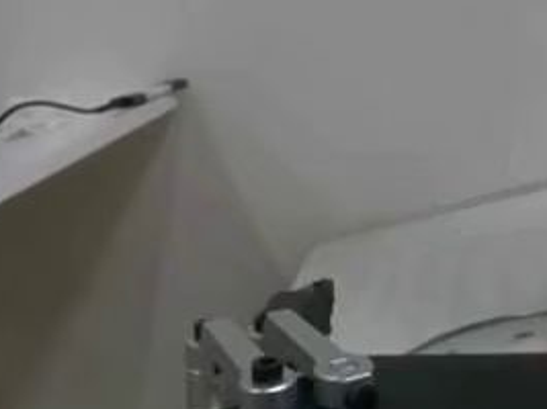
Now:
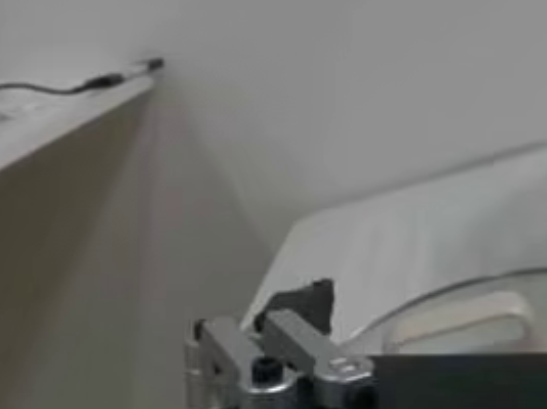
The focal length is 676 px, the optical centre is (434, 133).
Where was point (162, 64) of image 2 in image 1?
[186, 85]
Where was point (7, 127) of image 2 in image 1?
[30, 144]
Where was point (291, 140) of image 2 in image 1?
[312, 165]
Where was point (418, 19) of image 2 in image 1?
[444, 49]
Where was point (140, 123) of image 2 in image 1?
[161, 144]
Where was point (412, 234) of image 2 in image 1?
[432, 267]
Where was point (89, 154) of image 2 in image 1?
[108, 172]
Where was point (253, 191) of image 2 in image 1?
[270, 215]
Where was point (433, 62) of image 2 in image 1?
[457, 92]
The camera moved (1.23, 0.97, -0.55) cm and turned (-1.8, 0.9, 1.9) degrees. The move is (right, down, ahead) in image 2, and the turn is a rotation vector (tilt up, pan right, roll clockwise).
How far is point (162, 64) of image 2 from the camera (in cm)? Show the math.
Match in image 1: (186, 85)
Lens distortion: small
Without the rotation = (186, 85) rotated by (1.8, -0.9, -1.9) degrees = (171, 72)
Parallax in x = 171 - 162 = 9 px, too small to triangulate
Depth ≈ 74.8 cm
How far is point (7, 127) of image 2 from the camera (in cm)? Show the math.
Match in image 1: (30, 144)
Lens distortion: too large to triangulate
Depth ≈ 63.1 cm
